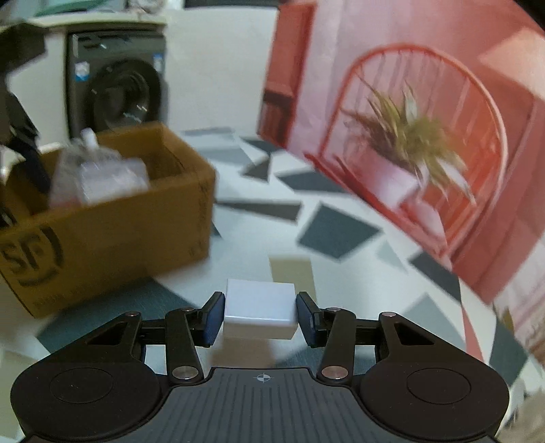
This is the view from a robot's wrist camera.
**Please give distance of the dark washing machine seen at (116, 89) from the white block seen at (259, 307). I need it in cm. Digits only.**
138.5

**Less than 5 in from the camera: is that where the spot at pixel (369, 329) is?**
Yes

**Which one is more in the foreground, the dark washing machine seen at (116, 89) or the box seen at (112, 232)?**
box

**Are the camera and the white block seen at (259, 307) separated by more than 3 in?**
Yes

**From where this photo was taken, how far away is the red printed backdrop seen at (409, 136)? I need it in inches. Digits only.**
15.8

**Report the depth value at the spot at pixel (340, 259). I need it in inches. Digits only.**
12.2

